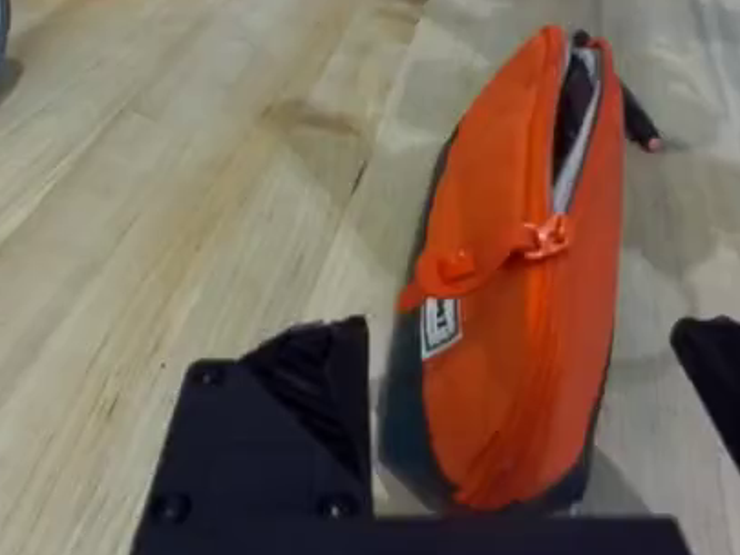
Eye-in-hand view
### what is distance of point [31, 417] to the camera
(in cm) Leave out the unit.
24.2

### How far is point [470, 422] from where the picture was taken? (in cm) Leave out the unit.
21.7

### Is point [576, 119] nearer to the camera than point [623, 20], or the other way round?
point [576, 119]

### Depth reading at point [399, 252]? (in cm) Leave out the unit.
32.4

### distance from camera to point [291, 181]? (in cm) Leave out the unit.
34.8

